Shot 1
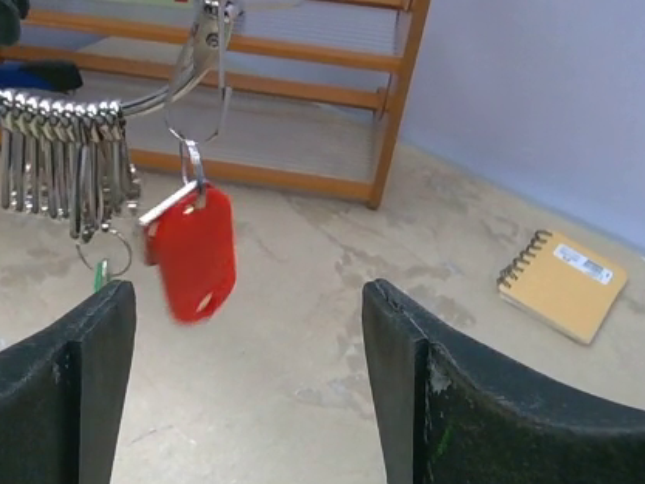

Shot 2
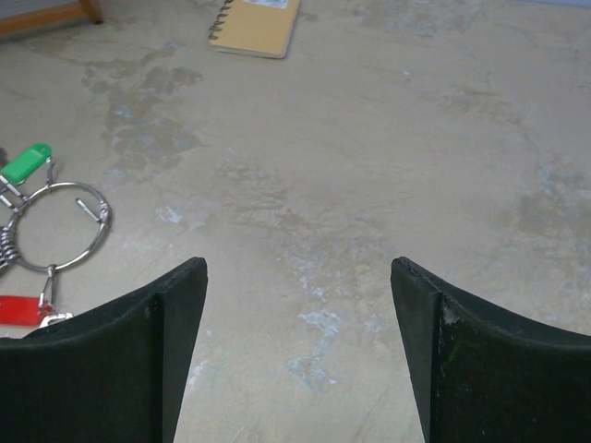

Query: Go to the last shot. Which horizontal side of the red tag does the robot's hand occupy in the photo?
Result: right
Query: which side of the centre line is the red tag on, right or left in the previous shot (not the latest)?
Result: left
